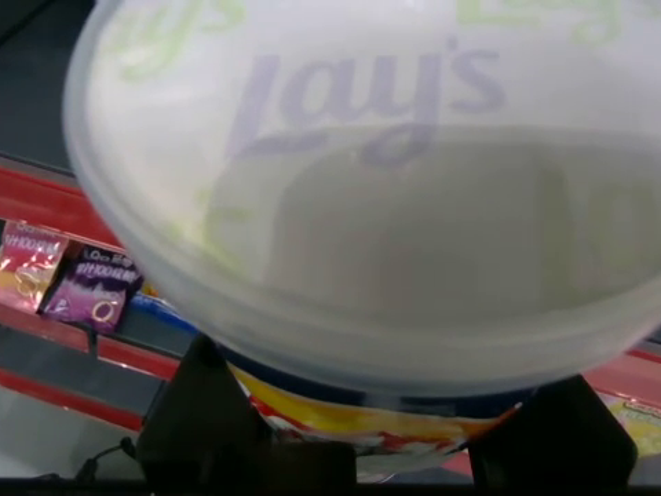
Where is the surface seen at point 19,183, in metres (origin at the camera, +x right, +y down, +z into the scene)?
(-0.208, -0.043, 0.301)

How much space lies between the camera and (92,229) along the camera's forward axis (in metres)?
0.31

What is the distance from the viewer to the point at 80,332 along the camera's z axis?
2.206ft

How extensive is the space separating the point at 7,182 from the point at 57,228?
42 millimetres

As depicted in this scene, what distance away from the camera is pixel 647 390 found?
29.8 centimetres

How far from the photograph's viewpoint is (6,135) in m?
0.32

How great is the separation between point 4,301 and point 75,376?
0.41 meters

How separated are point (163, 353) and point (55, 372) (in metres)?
0.54

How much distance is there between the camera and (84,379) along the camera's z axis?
102.2 centimetres

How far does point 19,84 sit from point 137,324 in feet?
1.35

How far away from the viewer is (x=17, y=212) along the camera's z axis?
12.34 inches

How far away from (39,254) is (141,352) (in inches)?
9.01

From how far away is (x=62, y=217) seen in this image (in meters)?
0.31

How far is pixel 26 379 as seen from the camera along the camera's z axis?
1.01m

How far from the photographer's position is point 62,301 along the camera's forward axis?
2.226 feet

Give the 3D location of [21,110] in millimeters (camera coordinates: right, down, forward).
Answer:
(-229, -102, 333)

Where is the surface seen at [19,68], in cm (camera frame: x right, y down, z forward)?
(-24.8, -14.4, 35.9)

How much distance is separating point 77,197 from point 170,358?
1.377 feet
